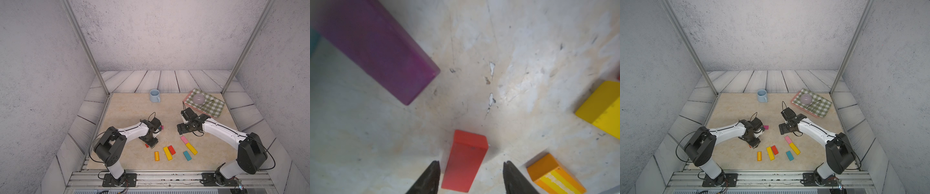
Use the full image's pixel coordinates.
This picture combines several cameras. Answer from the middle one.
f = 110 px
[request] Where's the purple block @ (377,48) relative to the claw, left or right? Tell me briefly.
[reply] Left, judging by the image.
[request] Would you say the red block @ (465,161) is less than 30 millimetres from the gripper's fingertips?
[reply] yes
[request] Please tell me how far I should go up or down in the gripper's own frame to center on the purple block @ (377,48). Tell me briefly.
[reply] You need 86 millimetres up.
